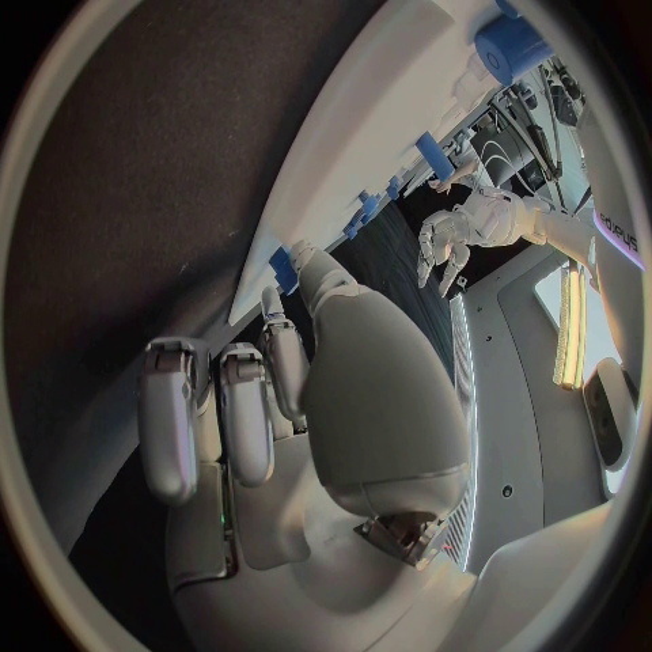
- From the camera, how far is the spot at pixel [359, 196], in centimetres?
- 12.8 centimetres.
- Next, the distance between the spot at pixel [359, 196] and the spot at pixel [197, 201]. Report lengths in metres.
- 0.119 metres.
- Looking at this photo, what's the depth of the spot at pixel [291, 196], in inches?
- 2.9 inches.
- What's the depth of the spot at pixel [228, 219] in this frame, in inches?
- 2.7 inches.
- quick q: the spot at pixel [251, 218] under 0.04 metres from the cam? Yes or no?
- No.
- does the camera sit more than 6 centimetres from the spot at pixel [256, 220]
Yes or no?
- Yes.
